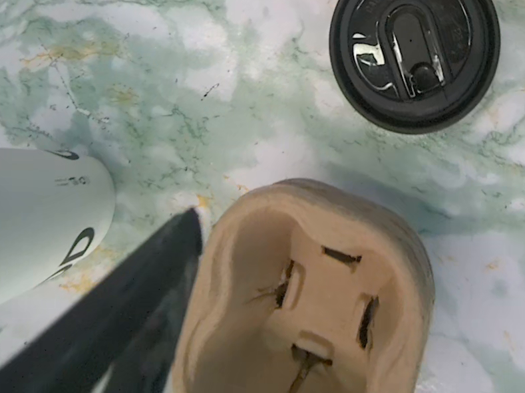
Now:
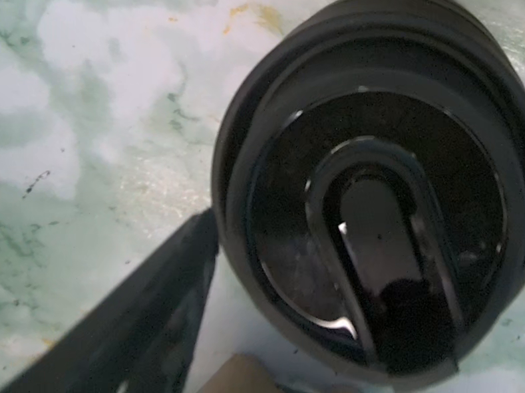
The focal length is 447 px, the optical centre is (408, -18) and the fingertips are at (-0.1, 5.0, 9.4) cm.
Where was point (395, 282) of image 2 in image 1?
[417, 64]
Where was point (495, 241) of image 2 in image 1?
[465, 45]
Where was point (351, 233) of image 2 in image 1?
[397, 39]
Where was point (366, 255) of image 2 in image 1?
[404, 49]
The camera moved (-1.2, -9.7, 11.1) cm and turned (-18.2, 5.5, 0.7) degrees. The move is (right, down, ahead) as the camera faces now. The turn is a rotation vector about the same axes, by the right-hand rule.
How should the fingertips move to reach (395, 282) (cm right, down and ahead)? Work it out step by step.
Same point in image 1: (417, 64)
Lens distortion: small
Without the rotation = (417, 64) rotated by (18.2, -5.5, -0.7) degrees = (374, -79)
Parallax in y = -79 - 282 = -361 px
Pixels from centre = -79 - (-18) = -61 px
Depth = (focal length · move down - pixels from centre · move ahead) / parallax = (447 · (-9.7) - (-61) · 11.1) / (-361) = (-4335.9 - (-677.1)) / (-361) = -3658.8 / (-361) = 10.1 cm
Right of the camera ≈ -0.3 cm
Down from the camera ≈ 6.4 cm
From the fingertips = (right, down, depth) - fingertips = (-0.3, 6.4, 10.1) - (-0.1, 5.0, 9.4) = (-0.2, 1.4, 0.7) cm
Would closing now pinch that exact spot? maybe
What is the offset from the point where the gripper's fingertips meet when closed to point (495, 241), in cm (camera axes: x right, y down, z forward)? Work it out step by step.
Same point in image 1: (465, 45)
Lens distortion: small
Without the rotation = (465, 45) rotated by (18.2, -5.5, -0.7) degrees = (422, -99)
Parallax in y = -99 - 241 = -340 px
Pixels from centre = -99 - (-18) = -81 px
Depth = (focal length · move down - pixels from centre · move ahead) / parallax = (447 · (-9.7) - (-81) · 11.1) / (-340) = (-4335.9 - (-899.1)) / (-340) = -3436.8 / (-340) = 10.1 cm
Right of the camera ≈ 1.9 cm
Down from the camera ≈ 5.5 cm
From the fingertips = (right, down, depth) - fingertips = (1.9, 5.5, 10.1) - (-0.1, 5.0, 9.4) = (2.0, 0.5, 0.7) cm
Would closing now pinch that exact spot? maybe
